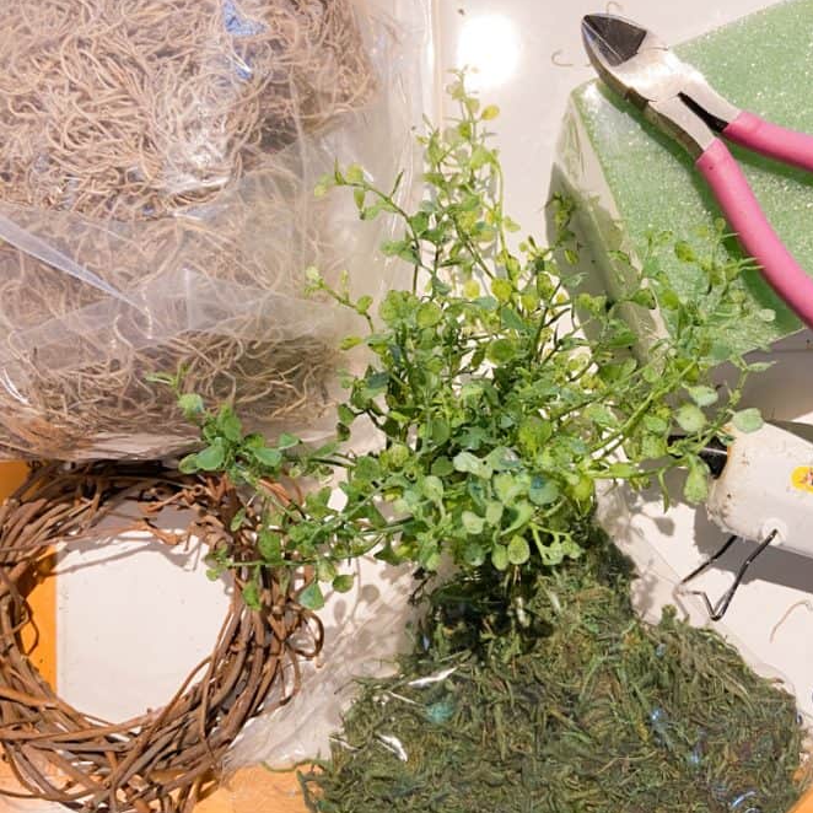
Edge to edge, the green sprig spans 0.169 m.
